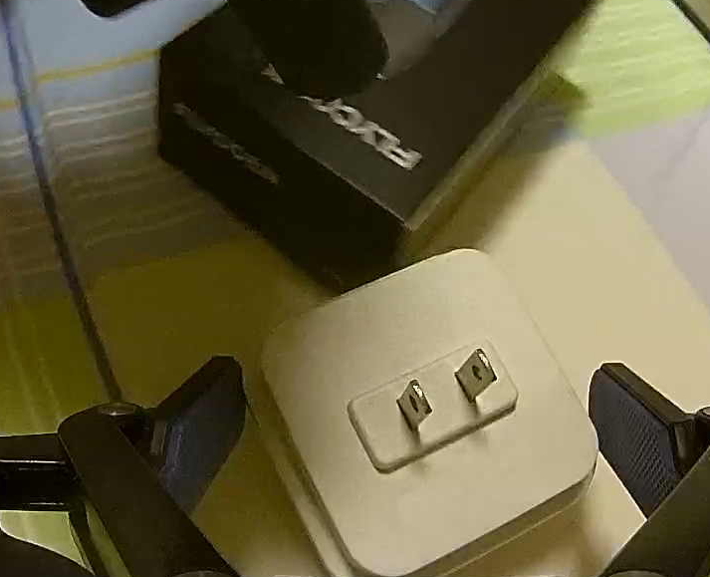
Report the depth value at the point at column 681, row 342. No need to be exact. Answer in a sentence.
The point at column 681, row 342 sits 0.21 m from the camera.

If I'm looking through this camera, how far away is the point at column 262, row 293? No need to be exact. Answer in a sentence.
The point at column 262, row 293 sits 0.19 m from the camera.

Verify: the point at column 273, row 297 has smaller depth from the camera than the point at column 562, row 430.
No.

